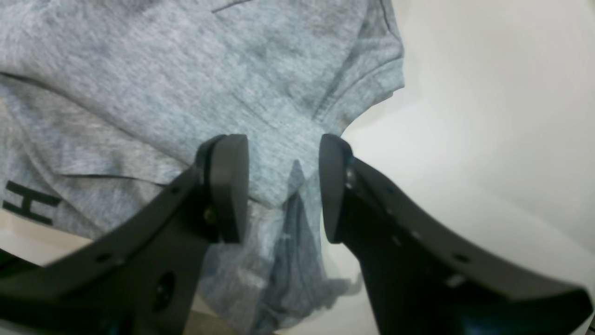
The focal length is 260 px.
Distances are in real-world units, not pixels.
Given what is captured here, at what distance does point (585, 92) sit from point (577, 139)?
0.040 meters

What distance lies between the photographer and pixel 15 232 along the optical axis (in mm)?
155

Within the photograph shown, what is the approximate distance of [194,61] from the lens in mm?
154

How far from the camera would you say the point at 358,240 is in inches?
3.22

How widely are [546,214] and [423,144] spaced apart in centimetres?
14.3

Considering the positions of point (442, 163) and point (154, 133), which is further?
point (442, 163)

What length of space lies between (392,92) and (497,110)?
0.307 ft

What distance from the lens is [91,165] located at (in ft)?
0.459

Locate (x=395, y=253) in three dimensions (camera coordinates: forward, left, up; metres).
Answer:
(0.064, -0.025, -0.022)

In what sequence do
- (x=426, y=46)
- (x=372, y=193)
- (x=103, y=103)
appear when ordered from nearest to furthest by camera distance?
(x=372, y=193) < (x=103, y=103) < (x=426, y=46)

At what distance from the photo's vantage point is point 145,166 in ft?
0.471

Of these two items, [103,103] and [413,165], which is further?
[413,165]

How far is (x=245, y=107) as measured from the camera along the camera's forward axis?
150 millimetres

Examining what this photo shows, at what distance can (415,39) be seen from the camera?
18.2 centimetres

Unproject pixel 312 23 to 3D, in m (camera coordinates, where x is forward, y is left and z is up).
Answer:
(0.168, -0.010, 0.095)

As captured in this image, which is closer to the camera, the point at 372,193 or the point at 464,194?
the point at 372,193

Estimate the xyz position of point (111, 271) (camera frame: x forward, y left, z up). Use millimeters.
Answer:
(49, 36, -20)

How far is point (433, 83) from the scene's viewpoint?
0.189m

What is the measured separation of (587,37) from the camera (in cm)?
20.3

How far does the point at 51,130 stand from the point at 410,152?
8.97 inches

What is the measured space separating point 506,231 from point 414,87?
0.153m

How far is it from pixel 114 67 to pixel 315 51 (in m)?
0.119

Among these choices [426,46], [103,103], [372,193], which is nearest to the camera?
[372,193]
